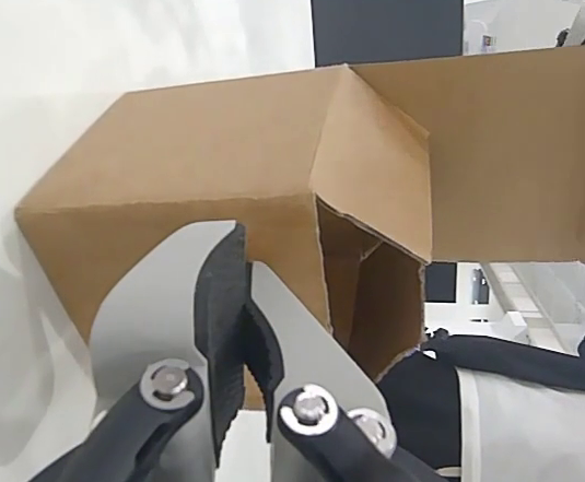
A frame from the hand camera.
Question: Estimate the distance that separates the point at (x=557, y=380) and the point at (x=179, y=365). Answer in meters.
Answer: about 0.795 meters

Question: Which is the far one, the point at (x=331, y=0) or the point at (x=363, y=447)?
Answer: the point at (x=331, y=0)

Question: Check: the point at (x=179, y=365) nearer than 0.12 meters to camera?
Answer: yes

